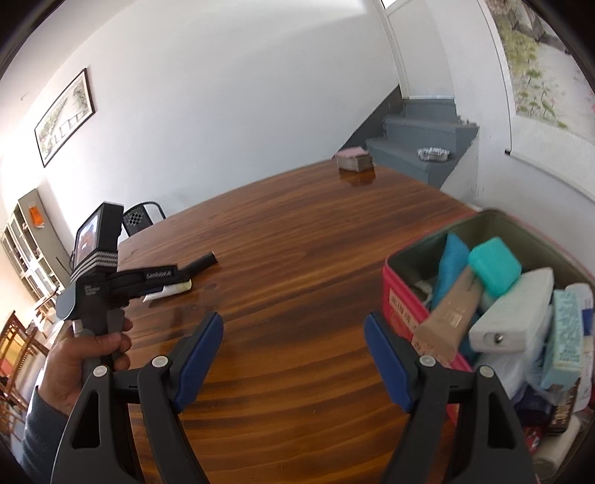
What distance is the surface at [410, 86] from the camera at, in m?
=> 1.359 m
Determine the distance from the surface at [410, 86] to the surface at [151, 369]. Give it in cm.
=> 222.5 cm
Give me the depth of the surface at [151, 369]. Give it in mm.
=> 65 mm
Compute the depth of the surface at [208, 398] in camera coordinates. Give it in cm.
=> 17.4 cm
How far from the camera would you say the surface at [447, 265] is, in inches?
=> 6.4 in
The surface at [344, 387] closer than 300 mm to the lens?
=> Yes
